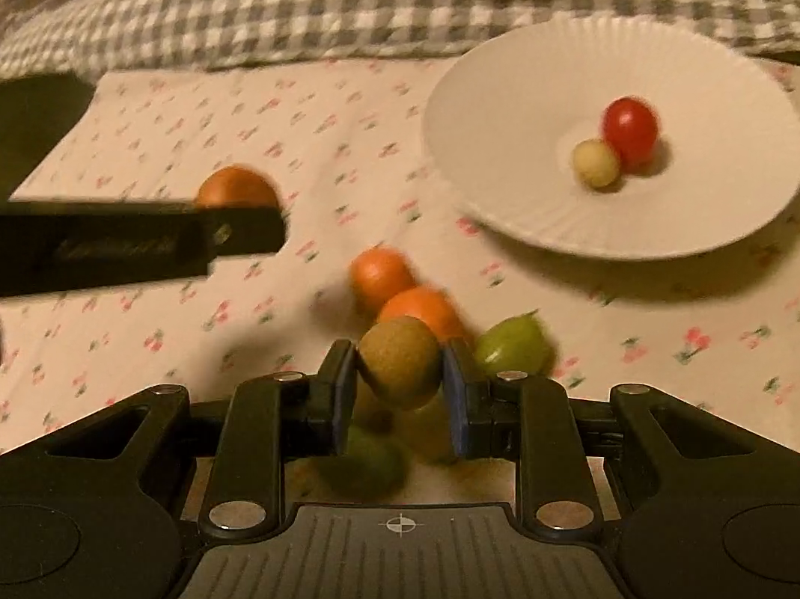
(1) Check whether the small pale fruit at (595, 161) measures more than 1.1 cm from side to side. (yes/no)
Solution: Yes
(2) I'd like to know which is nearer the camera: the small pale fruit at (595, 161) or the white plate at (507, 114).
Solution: The small pale fruit
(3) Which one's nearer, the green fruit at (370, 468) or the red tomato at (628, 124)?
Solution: The green fruit
